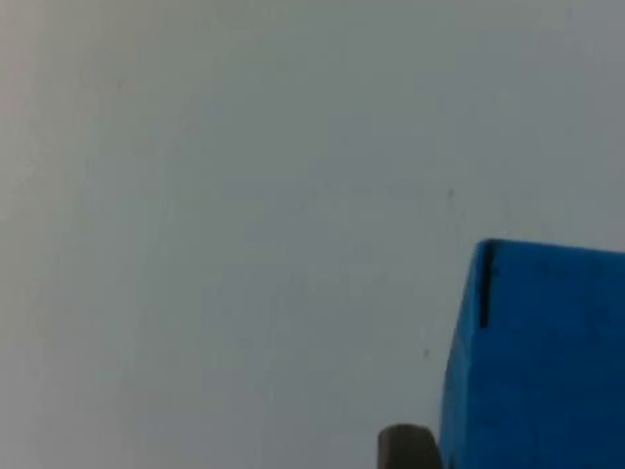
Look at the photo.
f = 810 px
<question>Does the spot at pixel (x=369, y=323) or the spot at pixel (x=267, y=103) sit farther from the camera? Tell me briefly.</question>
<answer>the spot at pixel (x=267, y=103)</answer>
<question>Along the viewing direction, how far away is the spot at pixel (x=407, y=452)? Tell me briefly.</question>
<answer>Roughly 10.4 cm from the viewpoint.</answer>
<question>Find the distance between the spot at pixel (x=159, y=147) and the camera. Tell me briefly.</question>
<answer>Roughly 18.7 cm.</answer>
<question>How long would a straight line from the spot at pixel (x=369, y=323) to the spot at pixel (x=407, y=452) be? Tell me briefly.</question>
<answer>About 5.6 cm apart.</answer>
